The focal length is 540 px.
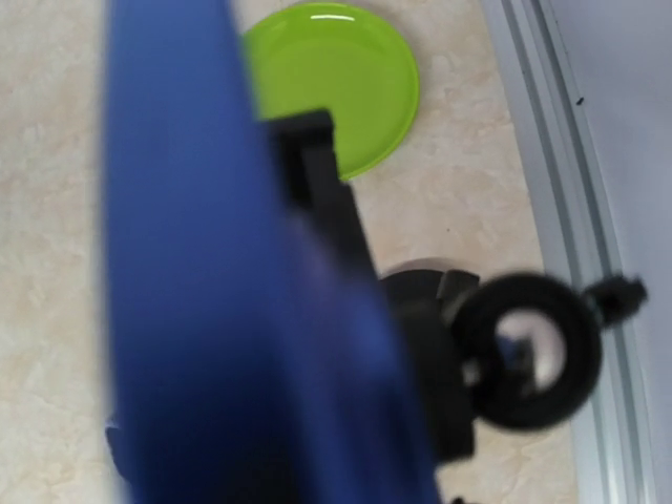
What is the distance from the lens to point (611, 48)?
0.366 metres

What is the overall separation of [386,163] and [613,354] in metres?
0.234

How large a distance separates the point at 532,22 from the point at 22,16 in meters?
0.474

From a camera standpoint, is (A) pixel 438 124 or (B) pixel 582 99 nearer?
(A) pixel 438 124

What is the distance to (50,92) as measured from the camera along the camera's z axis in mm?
426

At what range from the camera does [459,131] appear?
1.281 feet

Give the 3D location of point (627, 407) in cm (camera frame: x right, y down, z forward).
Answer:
(23.7, 12.4, 38.6)

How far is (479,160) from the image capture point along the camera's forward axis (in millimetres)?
385

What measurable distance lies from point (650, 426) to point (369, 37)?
1.254 ft

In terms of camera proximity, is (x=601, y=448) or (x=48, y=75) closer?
(x=601, y=448)

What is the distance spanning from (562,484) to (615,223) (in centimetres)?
21.2

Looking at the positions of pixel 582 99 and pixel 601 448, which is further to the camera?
pixel 582 99

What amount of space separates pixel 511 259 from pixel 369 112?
150 mm

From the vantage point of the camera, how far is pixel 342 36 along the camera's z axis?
40.3 cm

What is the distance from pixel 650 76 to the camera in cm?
32.4

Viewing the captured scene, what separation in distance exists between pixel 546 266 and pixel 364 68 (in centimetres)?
20.0

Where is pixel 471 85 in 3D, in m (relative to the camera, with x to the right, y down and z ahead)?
(0.109, -0.129, 0.396)

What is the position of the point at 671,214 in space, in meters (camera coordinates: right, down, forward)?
(0.234, -0.026, 0.330)

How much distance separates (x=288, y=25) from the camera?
0.406 meters

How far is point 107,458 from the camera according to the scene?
36.5 centimetres

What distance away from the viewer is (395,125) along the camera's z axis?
38.4cm
